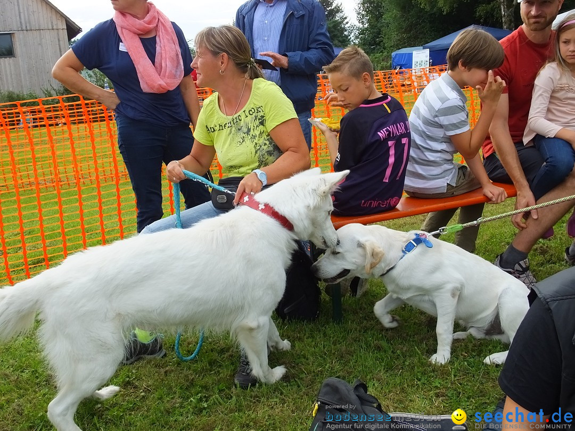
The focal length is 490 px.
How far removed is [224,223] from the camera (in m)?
2.78

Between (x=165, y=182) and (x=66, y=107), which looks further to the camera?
(x=165, y=182)

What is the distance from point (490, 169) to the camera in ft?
14.2

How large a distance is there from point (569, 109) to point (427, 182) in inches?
49.5

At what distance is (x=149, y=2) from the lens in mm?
4105

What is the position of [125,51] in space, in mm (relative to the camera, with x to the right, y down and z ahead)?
(-1316, -1338, 3953)

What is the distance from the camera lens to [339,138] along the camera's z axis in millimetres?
3670

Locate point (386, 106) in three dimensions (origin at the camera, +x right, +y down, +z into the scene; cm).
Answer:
(73, -80, 356)

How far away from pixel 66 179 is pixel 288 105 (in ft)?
24.6

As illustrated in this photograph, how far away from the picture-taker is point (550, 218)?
3762 millimetres

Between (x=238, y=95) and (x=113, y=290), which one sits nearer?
(x=113, y=290)

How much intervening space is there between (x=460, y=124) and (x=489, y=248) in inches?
68.8

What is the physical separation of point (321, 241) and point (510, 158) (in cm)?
188

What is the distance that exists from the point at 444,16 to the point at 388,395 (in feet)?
131

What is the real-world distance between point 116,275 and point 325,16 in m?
3.28

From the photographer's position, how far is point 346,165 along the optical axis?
3617 millimetres

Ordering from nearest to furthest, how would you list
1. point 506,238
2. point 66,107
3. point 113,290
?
point 113,290 < point 506,238 < point 66,107

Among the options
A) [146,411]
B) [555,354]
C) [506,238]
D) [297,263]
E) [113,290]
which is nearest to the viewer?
[555,354]

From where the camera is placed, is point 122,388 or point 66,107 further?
point 66,107

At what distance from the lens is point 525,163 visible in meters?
3.99

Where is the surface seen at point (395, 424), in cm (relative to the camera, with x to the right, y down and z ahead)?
(45, 87, 203)

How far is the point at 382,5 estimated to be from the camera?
45062mm

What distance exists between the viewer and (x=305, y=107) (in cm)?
449
